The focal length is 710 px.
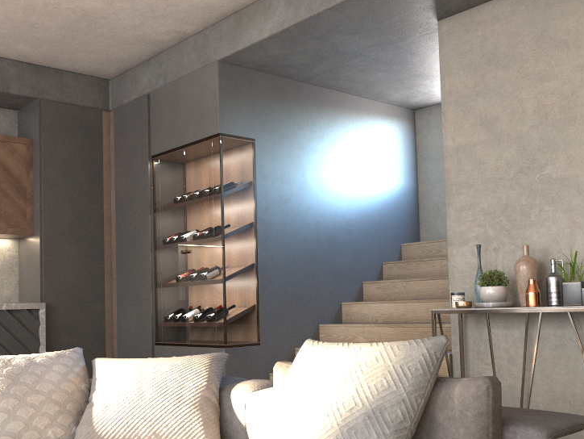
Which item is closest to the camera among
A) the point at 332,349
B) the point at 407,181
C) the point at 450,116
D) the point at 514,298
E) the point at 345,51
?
the point at 332,349

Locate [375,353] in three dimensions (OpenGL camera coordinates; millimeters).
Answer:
(215, -342, -1809)

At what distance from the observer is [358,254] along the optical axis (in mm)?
6356

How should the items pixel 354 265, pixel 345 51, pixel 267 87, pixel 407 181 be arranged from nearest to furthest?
1. pixel 345 51
2. pixel 267 87
3. pixel 354 265
4. pixel 407 181

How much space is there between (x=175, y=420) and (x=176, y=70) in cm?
413

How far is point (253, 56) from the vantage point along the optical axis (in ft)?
18.0

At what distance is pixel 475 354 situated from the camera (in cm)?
452

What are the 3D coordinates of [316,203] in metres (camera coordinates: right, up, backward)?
(0.21, 0.13, -6.08)

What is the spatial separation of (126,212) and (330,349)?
4.77 m

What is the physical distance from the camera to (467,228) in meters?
4.63

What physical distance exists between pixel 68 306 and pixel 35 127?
1611 mm

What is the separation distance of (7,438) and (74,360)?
44cm

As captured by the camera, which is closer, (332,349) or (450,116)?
(332,349)

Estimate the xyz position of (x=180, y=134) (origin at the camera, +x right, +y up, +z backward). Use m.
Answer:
(-0.91, 0.69, -5.86)

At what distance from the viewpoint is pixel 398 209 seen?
680cm

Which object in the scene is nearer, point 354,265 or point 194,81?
point 194,81

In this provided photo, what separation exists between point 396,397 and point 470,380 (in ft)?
0.60

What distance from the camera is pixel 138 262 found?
20.4 ft

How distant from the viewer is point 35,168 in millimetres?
6317

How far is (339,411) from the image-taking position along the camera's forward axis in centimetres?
171

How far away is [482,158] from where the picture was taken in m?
4.58

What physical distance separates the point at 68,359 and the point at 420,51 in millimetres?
3843

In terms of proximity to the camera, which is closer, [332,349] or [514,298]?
[332,349]
